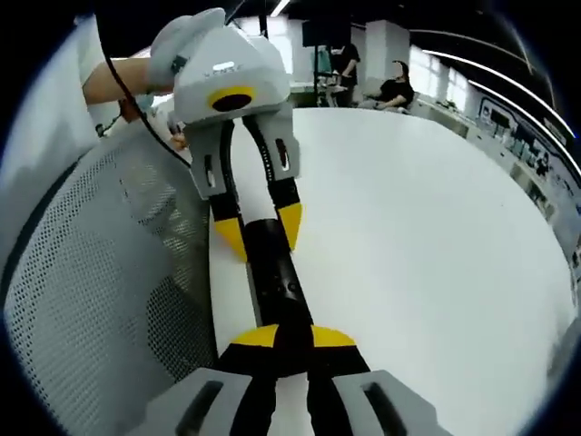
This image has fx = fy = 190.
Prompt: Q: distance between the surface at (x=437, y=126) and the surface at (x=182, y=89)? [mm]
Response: Approx. 1150 millimetres

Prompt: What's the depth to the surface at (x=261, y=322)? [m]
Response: Approx. 0.14 metres

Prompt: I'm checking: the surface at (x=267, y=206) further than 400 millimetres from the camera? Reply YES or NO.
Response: NO

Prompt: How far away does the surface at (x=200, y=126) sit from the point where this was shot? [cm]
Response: Approx. 13 centimetres

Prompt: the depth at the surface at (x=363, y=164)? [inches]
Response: Approx. 12 inches

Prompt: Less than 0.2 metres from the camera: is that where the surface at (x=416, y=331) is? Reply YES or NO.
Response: YES

